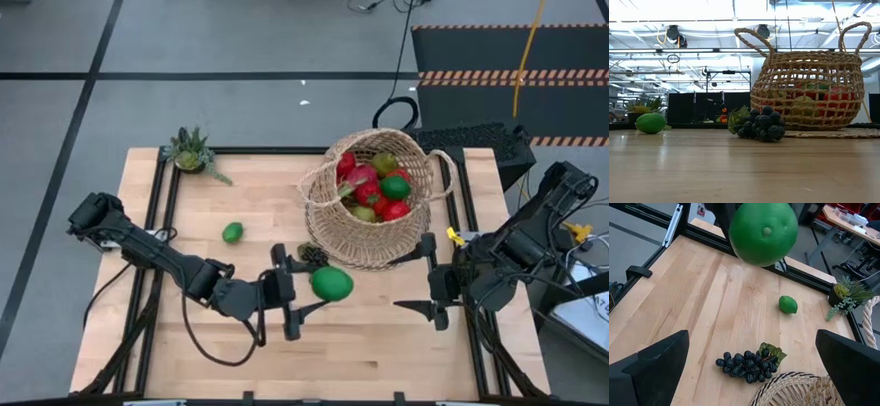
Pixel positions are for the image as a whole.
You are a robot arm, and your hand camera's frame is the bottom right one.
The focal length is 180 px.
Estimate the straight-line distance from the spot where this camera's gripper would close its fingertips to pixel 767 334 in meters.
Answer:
0.412

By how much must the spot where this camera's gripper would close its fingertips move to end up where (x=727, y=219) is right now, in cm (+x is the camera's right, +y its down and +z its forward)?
(-2.2, -10.7, 7.9)

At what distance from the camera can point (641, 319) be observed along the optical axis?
1.291ft

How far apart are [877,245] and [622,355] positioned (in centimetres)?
276.2

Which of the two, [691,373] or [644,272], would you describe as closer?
[691,373]

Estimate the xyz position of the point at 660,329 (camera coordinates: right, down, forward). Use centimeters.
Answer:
(-18.9, 5.5, 39.6)

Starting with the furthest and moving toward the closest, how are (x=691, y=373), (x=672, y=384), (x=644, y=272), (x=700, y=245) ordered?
(x=700, y=245)
(x=644, y=272)
(x=691, y=373)
(x=672, y=384)

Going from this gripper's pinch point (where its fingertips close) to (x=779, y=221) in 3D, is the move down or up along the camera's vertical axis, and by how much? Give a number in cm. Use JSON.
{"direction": "up", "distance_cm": 8.7}

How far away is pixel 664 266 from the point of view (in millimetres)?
527

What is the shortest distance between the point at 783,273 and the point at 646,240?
162.9 centimetres

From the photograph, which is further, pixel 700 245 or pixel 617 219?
pixel 617 219

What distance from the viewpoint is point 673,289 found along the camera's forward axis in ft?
1.583

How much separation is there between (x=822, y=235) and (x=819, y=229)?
0.129 metres

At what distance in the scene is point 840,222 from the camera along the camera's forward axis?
2.201m

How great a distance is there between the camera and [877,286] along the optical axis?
2855 mm

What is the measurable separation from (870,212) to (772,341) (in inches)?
166.75

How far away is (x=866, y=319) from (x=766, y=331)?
27.4 centimetres

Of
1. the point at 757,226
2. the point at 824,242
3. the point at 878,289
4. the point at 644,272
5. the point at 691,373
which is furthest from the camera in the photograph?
the point at 878,289

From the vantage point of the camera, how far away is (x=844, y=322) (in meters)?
0.697

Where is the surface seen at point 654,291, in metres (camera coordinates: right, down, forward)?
(-0.232, -0.033, 0.455)

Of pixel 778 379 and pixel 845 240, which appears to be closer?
pixel 778 379

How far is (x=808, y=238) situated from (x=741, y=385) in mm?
3690

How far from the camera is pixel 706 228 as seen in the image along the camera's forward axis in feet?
2.412

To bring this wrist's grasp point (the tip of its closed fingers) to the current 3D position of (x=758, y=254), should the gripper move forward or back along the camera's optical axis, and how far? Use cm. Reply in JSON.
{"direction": "forward", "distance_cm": 4.8}

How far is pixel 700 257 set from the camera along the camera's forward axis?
0.621 m

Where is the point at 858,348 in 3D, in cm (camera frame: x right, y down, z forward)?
(4.9, 1.9, 8.1)

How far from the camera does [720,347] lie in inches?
16.85
